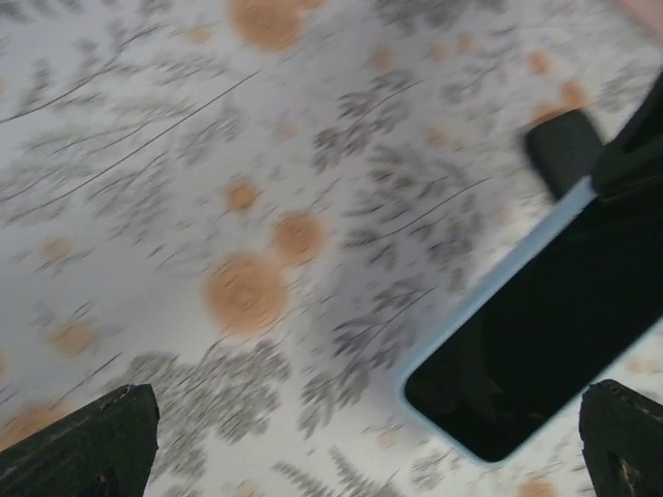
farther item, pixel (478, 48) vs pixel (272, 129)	Pixel (478, 48)
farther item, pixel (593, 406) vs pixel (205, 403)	Pixel (205, 403)
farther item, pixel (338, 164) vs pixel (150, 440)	Pixel (338, 164)
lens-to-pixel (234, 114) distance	258 mm
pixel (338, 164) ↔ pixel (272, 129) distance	43 mm
